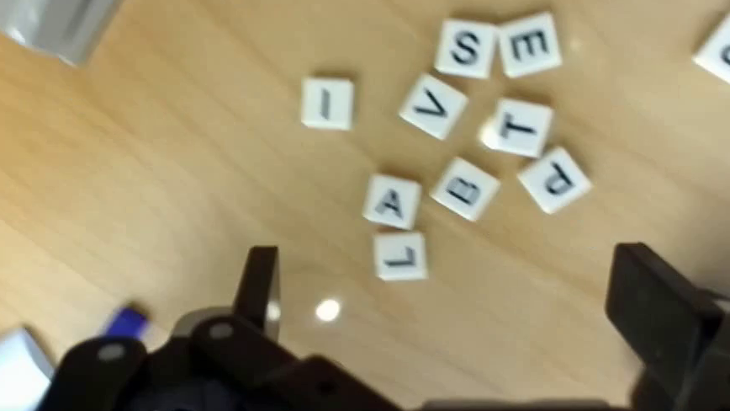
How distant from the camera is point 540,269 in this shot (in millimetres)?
247

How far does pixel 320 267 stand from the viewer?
0.27m

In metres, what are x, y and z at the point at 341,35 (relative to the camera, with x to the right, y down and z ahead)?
(-0.009, -0.066, 0.237)

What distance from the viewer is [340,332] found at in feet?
0.89

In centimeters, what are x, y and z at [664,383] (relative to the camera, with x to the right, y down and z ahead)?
(6.5, 3.9, 13.9)

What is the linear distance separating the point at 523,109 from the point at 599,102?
0.087 ft

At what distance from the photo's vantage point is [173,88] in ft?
0.84

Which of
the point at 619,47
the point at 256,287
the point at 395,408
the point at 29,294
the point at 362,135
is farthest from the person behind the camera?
the point at 29,294

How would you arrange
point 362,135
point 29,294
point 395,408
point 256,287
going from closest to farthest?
point 395,408 < point 256,287 < point 362,135 < point 29,294

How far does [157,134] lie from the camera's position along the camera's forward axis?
10.33 inches

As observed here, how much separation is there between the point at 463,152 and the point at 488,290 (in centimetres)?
5.7

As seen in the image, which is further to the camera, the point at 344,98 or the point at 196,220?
the point at 196,220

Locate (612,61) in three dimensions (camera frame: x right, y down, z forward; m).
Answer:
(0.088, -0.051, 0.223)

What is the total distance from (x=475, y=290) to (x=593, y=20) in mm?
111

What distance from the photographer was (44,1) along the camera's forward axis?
0.22 meters

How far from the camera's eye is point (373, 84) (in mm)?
240

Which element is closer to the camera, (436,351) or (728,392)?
(728,392)

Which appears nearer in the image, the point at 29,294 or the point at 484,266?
the point at 484,266

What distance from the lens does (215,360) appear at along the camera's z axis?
0.346 ft

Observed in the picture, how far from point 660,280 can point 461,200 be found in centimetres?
11.0

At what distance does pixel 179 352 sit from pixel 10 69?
217 millimetres

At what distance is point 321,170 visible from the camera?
9.97 inches

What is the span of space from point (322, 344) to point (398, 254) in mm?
56
